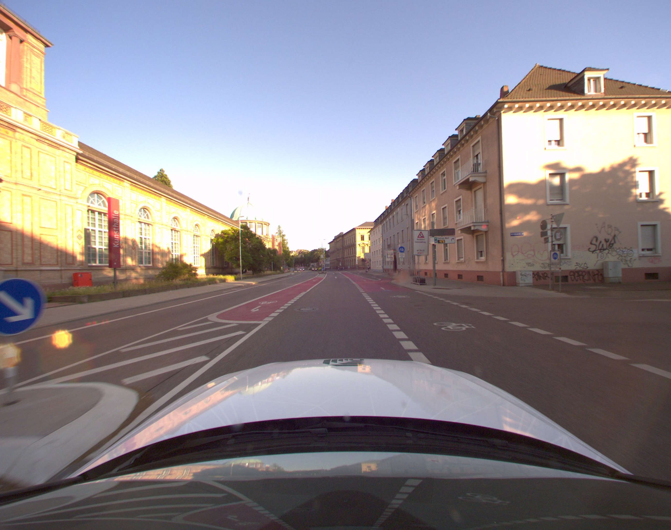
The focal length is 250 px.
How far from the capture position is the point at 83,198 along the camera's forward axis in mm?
18297

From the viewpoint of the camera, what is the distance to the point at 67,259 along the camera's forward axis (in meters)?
16.2

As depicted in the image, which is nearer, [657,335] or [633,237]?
[657,335]

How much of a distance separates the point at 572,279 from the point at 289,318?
58.4 ft

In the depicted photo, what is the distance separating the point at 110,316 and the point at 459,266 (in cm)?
2272

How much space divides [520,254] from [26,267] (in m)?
28.8

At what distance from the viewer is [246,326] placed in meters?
6.53

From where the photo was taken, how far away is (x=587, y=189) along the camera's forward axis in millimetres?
15634

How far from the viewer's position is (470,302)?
9.95 metres

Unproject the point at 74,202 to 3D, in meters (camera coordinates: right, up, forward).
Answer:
(-17.66, 4.01, 16.70)

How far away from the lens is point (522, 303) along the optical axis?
31.5ft

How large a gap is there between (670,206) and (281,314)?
24345 millimetres

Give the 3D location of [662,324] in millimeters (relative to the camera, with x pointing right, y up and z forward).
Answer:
(7971, -1483, 6208)

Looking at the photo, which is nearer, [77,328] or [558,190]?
[77,328]

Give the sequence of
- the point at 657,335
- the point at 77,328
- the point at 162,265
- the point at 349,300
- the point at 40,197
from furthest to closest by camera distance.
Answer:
the point at 162,265 → the point at 40,197 → the point at 349,300 → the point at 77,328 → the point at 657,335

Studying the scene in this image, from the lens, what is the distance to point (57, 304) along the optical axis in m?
11.8

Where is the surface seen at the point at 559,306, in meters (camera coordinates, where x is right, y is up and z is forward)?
(7.62, -1.49, 8.74)

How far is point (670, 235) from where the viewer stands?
51.4 ft

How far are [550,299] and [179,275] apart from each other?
2638 cm

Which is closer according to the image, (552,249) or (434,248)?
(552,249)

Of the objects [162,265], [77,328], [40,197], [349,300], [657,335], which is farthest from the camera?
[162,265]

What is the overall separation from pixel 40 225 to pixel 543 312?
83.2 ft

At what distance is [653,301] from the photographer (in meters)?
9.69
